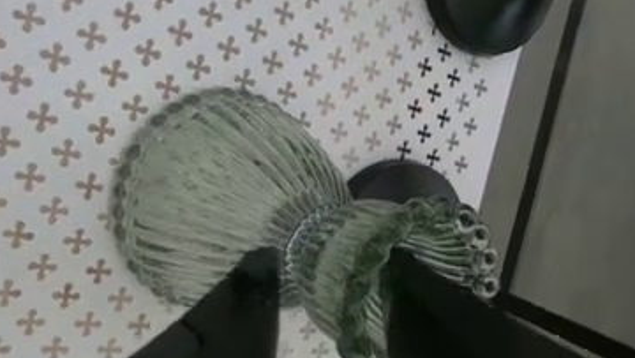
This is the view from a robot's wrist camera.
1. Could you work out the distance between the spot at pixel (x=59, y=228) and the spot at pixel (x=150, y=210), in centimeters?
approximately 2.6 centimeters
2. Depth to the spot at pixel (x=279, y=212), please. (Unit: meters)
approximately 0.156 meters
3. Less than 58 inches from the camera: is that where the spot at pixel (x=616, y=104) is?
no
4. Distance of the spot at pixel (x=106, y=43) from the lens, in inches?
approximately 6.1 inches
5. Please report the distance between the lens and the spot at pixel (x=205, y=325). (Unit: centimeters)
approximately 7.2 centimeters
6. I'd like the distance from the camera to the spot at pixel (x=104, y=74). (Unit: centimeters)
approximately 15.6 centimeters
